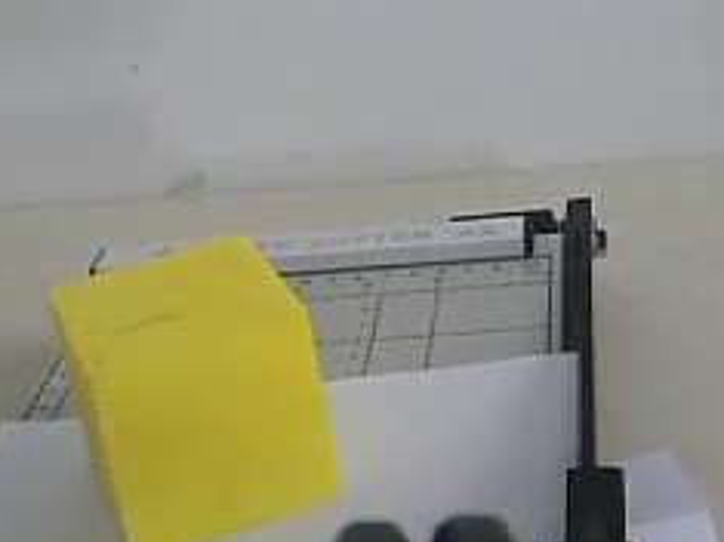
width of the yellow cube in scene: 6.2cm
